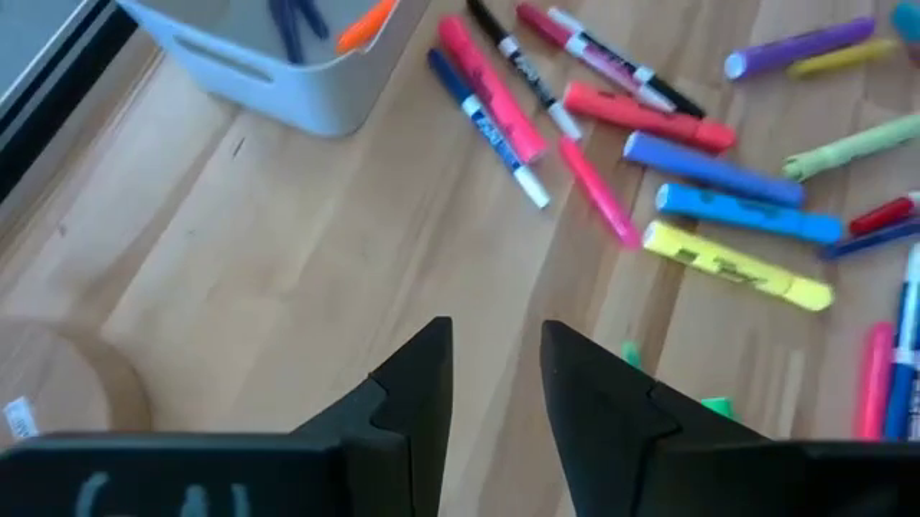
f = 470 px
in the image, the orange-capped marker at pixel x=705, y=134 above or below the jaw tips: Above.
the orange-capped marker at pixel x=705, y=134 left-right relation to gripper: Right.
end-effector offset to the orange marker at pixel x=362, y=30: Left by 81 millimeters, up by 98 millimeters, forward by 260 millimeters.
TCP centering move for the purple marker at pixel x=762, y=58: Right by 207 millimeters, up by 82 millimeters.
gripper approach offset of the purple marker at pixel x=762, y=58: 271 millimeters.
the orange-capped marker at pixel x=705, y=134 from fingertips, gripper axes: Right by 153 millimeters, up by 31 millimeters, forward by 229 millimeters.
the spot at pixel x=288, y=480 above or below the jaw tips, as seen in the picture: Below.
